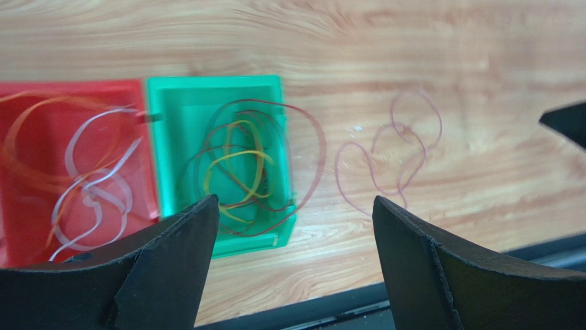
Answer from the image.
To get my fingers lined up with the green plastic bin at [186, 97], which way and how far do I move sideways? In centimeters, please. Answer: 11.1 cm to the left.
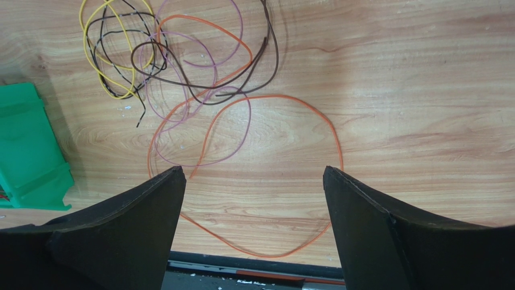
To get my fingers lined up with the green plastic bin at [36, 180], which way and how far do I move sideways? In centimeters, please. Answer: 26.4 cm to the left.
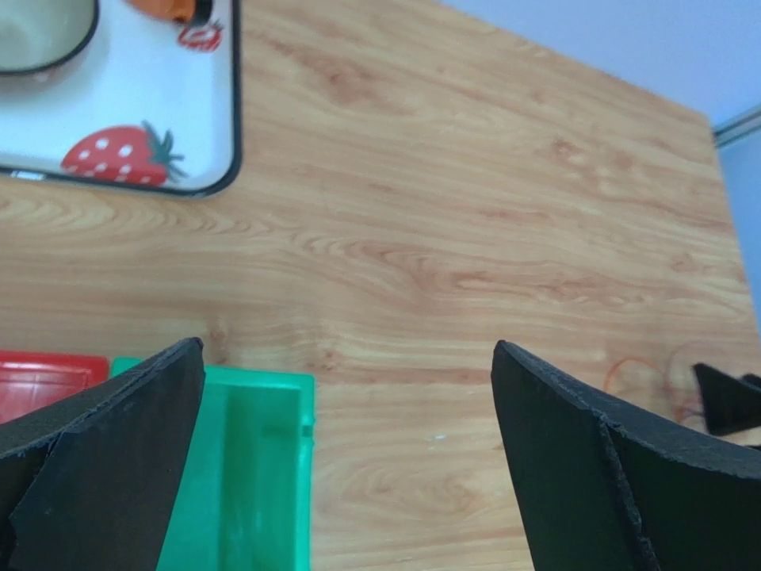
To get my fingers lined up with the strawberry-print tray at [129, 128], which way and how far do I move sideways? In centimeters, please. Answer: 17.0 cm to the left.
